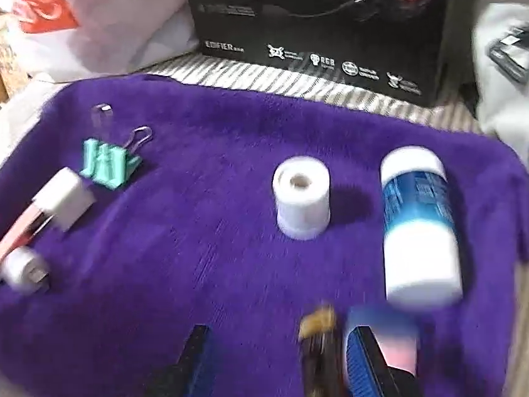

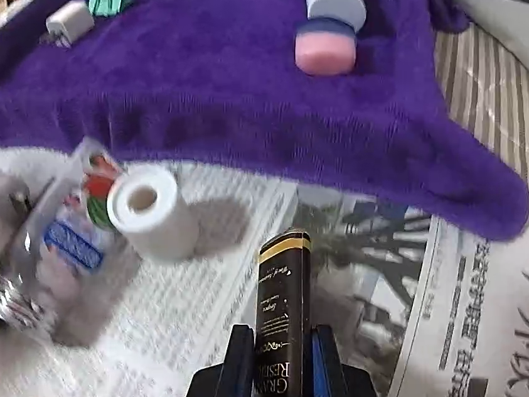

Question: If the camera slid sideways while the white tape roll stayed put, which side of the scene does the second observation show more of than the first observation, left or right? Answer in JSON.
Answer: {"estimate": "right"}

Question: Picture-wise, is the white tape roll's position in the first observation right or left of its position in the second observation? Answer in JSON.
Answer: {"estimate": "right"}

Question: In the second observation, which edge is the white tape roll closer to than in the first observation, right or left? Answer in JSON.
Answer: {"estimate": "left"}

